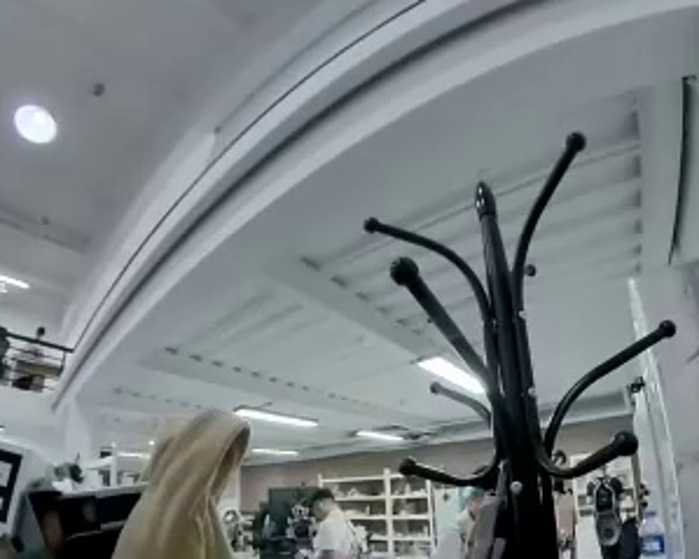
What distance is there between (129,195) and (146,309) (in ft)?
10.74

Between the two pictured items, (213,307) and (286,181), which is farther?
(213,307)

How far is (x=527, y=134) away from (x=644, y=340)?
128.0cm

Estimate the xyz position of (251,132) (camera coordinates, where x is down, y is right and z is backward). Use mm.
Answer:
(-647, -432, -1599)

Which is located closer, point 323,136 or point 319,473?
point 323,136

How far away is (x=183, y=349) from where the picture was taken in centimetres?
326.5

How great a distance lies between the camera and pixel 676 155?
3.346ft

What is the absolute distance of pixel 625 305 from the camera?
2316mm

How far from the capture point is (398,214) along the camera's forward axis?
1.79 meters

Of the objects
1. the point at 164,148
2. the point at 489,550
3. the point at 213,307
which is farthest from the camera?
the point at 164,148

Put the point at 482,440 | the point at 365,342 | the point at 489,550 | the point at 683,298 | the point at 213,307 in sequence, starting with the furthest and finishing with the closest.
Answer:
1. the point at 482,440
2. the point at 365,342
3. the point at 213,307
4. the point at 683,298
5. the point at 489,550

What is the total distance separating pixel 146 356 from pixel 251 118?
229.1cm

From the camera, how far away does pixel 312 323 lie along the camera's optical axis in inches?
111.09

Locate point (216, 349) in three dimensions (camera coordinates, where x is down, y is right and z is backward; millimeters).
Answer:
(602, -1253, -3270)

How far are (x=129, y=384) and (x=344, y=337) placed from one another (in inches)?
105.60

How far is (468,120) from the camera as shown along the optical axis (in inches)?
41.14

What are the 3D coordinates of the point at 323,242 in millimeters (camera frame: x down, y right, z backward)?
(-204, -140, -2001)

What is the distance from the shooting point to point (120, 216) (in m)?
4.88

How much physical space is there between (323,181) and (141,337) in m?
1.85

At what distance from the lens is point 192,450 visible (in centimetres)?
23.9

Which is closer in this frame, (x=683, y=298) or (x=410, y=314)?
(x=683, y=298)

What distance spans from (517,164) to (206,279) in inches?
60.78

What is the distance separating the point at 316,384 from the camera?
4.12 metres
